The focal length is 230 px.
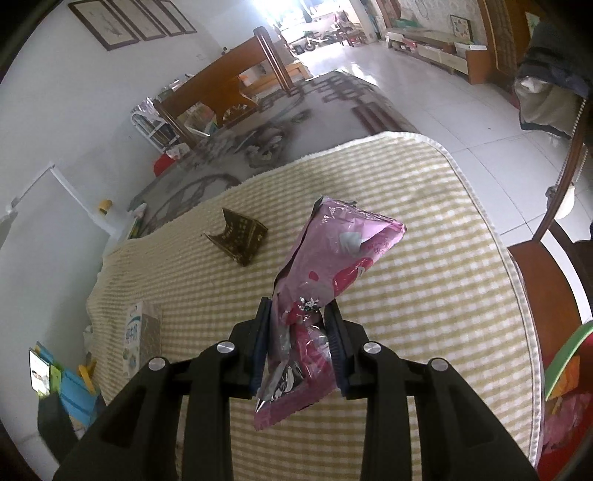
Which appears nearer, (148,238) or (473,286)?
(473,286)

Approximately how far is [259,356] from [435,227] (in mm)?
167

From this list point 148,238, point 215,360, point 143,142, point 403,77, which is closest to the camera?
point 215,360

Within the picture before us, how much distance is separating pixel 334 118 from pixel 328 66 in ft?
11.537

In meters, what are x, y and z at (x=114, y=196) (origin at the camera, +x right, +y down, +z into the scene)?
(-0.737, -0.214, 0.683)

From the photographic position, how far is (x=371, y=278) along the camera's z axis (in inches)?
6.86

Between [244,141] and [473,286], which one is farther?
[244,141]

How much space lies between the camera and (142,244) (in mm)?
423

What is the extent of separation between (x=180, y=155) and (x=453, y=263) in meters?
1.170

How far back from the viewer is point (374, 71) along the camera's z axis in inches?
79.50

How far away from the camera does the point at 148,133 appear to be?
0.864m

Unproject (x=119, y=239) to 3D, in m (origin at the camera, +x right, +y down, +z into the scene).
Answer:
(-0.462, -0.025, 0.464)

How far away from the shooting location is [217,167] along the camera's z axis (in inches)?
16.88

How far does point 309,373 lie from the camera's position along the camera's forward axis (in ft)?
0.293

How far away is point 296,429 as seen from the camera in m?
0.137

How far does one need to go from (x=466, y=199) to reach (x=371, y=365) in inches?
7.00

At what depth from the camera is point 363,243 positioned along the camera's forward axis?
0.333 ft
